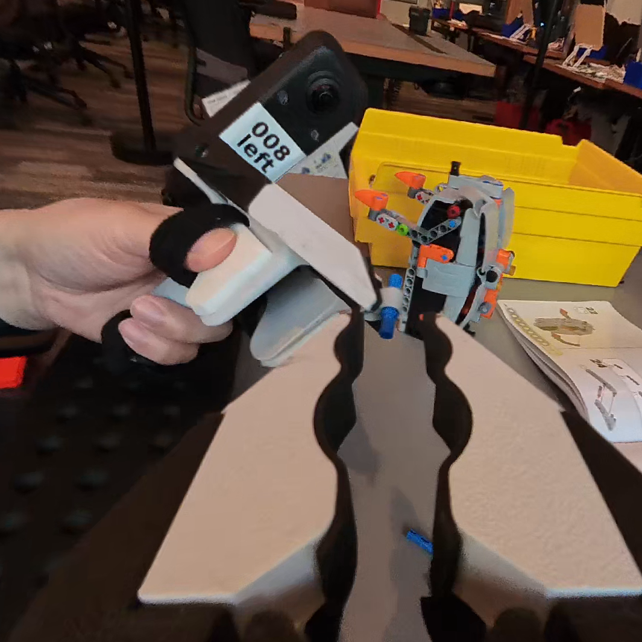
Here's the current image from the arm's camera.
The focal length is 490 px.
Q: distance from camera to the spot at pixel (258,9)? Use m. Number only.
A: 1.89
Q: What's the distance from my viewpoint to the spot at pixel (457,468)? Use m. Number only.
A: 0.08
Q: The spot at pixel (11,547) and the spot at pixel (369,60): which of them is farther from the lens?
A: spot at pixel (369,60)
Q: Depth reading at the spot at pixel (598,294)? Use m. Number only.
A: 0.46
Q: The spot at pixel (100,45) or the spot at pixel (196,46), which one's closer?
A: spot at pixel (196,46)
